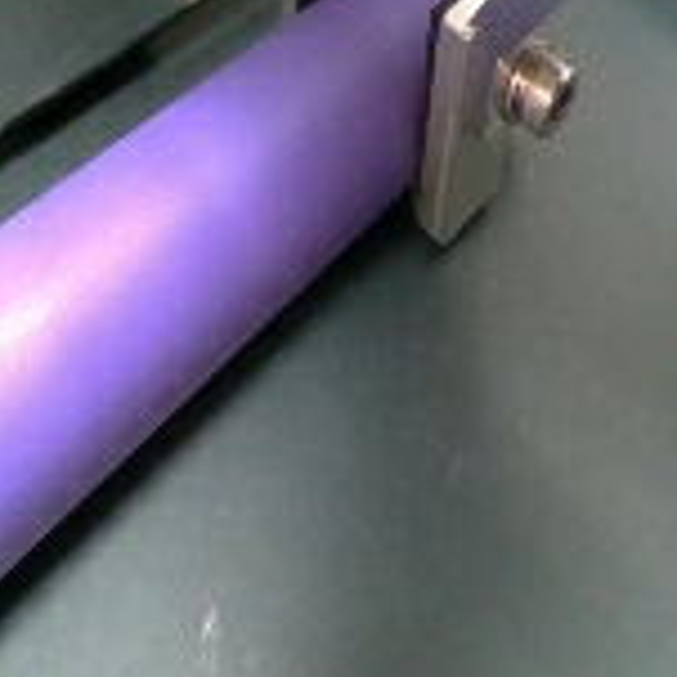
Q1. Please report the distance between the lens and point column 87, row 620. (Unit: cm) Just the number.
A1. 10.6

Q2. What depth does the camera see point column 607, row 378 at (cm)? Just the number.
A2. 12.9

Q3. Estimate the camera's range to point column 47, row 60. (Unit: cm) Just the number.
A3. 14.7

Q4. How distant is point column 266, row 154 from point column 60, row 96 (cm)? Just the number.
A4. 5.8

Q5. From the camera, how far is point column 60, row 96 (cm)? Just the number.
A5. 15.1

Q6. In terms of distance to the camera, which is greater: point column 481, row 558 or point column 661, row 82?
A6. point column 661, row 82

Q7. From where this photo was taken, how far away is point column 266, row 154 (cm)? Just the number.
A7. 12.4

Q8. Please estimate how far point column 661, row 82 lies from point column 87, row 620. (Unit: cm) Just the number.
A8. 15.4

